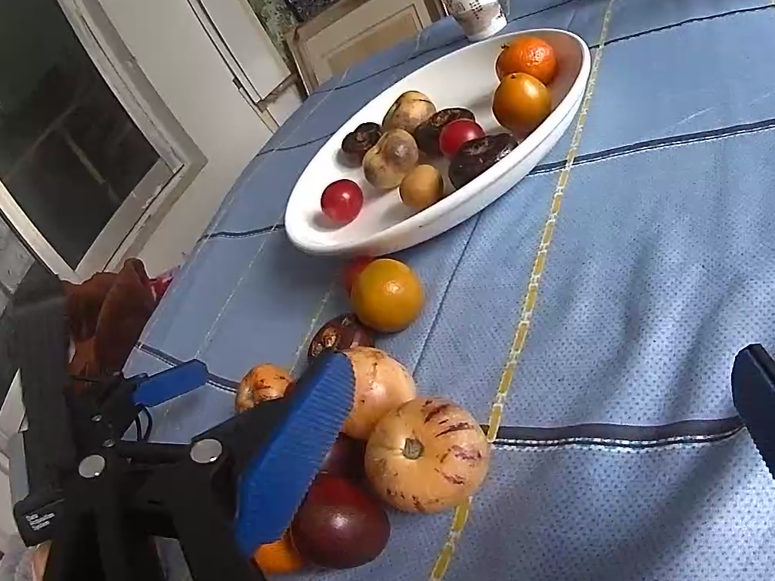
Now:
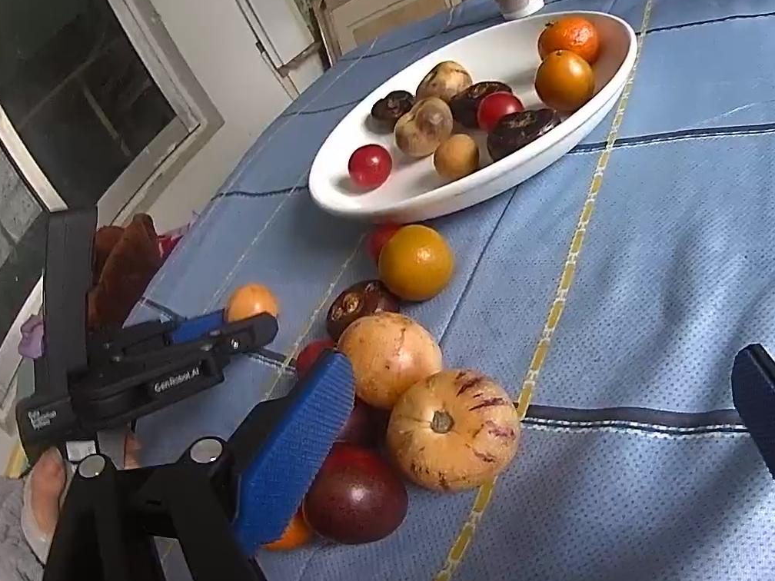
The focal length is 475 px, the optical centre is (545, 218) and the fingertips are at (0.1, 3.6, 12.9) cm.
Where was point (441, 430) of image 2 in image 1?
[412, 456]
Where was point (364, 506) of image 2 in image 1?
[347, 534]
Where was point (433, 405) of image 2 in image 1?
[404, 433]
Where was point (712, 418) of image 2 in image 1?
[673, 430]
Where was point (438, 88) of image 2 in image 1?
[402, 119]
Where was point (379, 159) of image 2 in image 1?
[350, 194]
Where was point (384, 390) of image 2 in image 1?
[360, 422]
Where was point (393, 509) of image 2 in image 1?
[375, 534]
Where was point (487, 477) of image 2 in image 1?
[459, 499]
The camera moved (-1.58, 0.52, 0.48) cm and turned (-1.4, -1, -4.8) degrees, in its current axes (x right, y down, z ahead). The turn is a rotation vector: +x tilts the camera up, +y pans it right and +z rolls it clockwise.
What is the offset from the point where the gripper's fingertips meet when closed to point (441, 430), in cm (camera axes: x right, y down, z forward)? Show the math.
Same point in image 1: (412, 456)
Lens distortion: too large to triangulate
Estimated depth ≈ 14.2 cm
Right of the camera ≈ -3.4 cm
Down from the camera ≈ 7.0 cm
Offset = (right, down, depth) - fingertips = (-3.4, 7.0, 14.2) - (0.1, 3.6, 12.9) = (-3.5, 3.4, 1.3) cm
If I closed now, would that point be between the fingertips? no
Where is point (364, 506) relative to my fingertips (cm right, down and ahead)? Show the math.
Same point in image 1: (347, 534)
Lens distortion: too large to triangulate
Estimated depth ≈ 12.8 cm
Right of the camera ≈ -6.0 cm
Down from the camera ≈ 9.6 cm
Offset = (right, down, depth) - fingertips = (-6.0, 9.6, 12.8) - (0.1, 3.6, 12.9) = (-6.1, 6.0, -0.1) cm
If I closed now, would that point be between the fingertips? no
